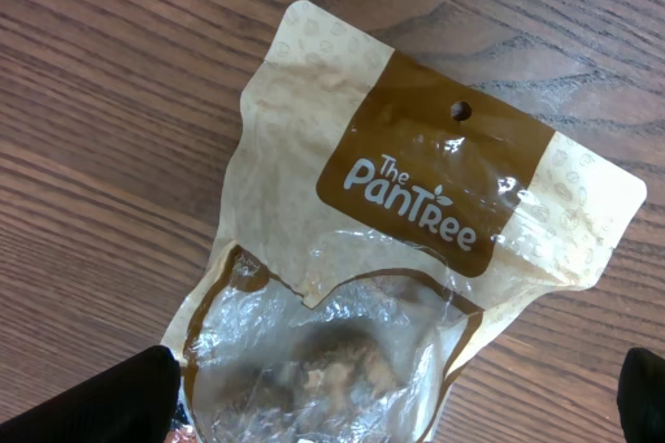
pointing at the bag at <420, 209>: required horizontal and vertical move
A rough figure will do. Say it as you would aloud. Right one centimetre, then up one centimetre
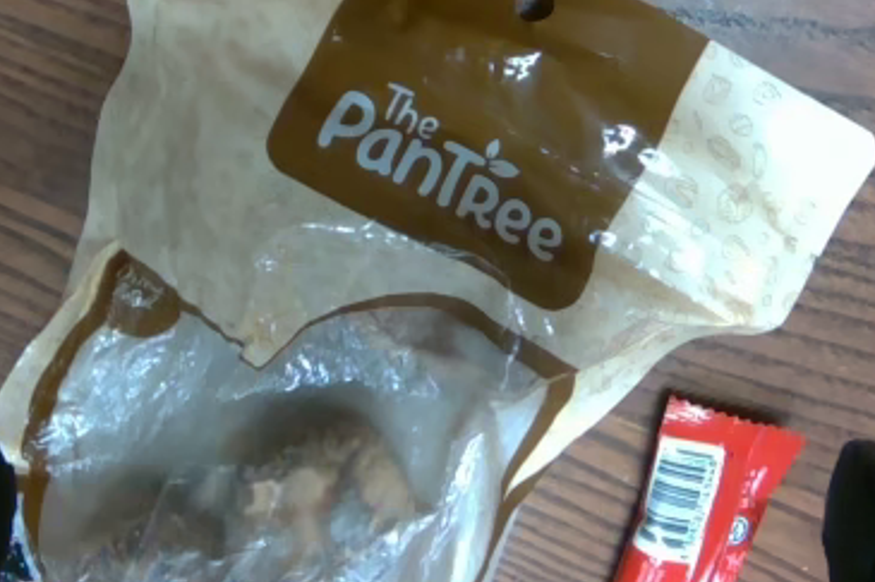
pointing at the tan PanTree snack bag at <459, 185>: required horizontal and vertical move
A rough figure will do. Say it as you would aloud. Right one centimetre, then up one centimetre
